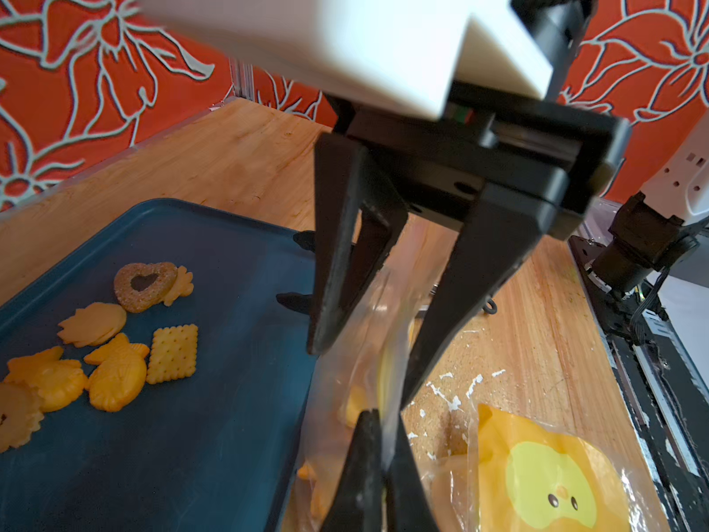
Which is the more faraway one, point (618, 79) or point (277, 355)?

point (618, 79)

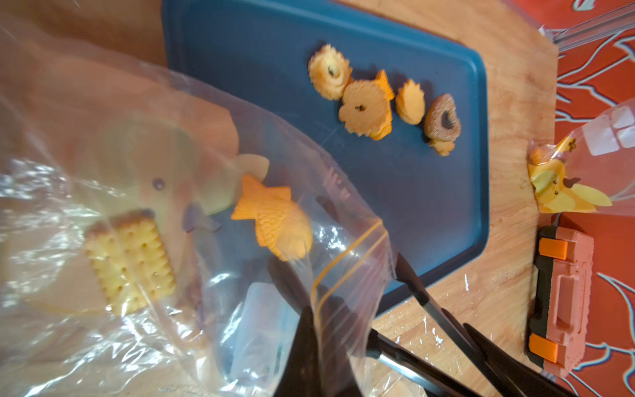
Which is the more faraway one, point (74, 167) or point (519, 158)?

point (519, 158)

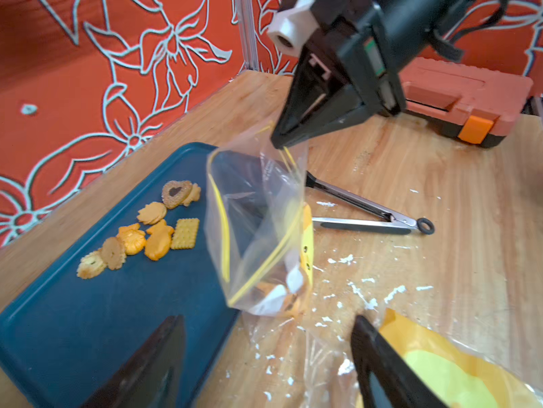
Which is the more faraway one, point (511, 323) or point (194, 50)?

point (194, 50)

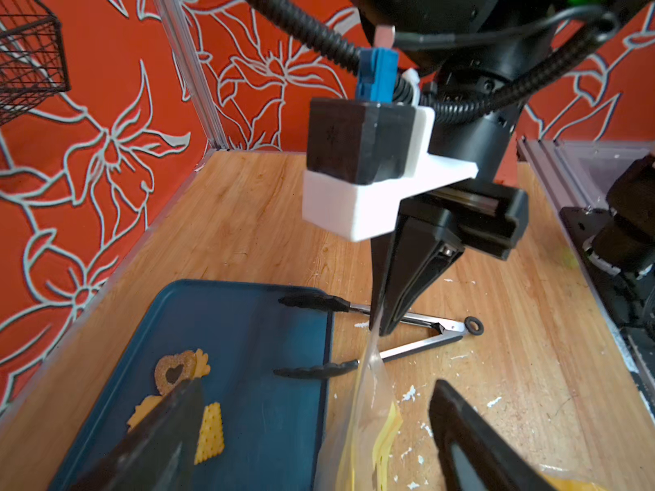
Which is the more faraway one, point (435, 220) or point (428, 306)?

point (428, 306)

